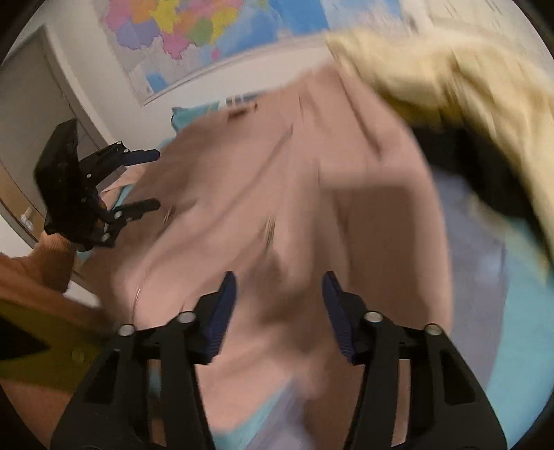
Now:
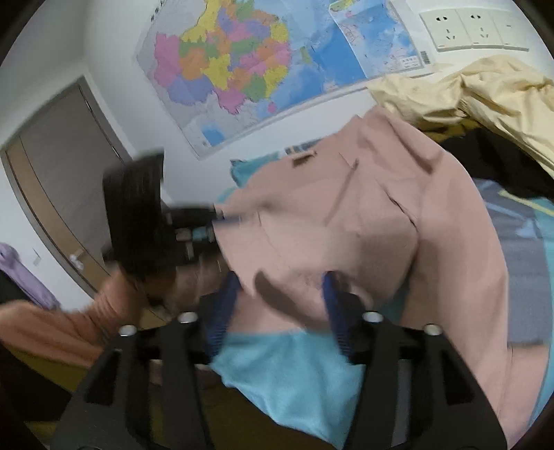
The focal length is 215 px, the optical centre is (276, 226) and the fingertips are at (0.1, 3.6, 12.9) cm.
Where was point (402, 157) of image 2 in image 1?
[348, 124]
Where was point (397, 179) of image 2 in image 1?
[334, 151]
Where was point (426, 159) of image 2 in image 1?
[375, 131]
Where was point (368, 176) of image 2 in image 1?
[302, 143]
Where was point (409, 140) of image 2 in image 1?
[360, 105]
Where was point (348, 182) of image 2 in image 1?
[279, 148]
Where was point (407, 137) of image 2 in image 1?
[358, 102]
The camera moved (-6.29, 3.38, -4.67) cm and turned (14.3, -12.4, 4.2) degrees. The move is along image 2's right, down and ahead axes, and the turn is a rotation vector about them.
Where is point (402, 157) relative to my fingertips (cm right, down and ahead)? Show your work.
In image 1: (348, 124)
Lens distortion: too large to triangulate
Depth by eye ≈ 25.0 cm
Right of the camera ≈ 17.6 cm
Down from the camera ≈ -9.7 cm
Offset = (right, down, depth) - fingertips = (17.6, -9.7, 25.0) - (0.1, 3.6, 12.9) = (17.5, -13.3, 12.1) cm
Between the fingers? no
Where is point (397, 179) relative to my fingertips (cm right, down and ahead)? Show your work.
In image 1: (334, 151)
Lens distortion: too large to triangulate
Depth by eye ≈ 24.5 cm
Right of the camera ≈ 15.9 cm
Down from the camera ≈ -6.2 cm
Offset = (right, down, depth) - fingertips = (15.9, -6.2, 24.5) - (0.1, 3.6, 12.9) = (15.8, -9.8, 11.6) cm
Between the fingers? no
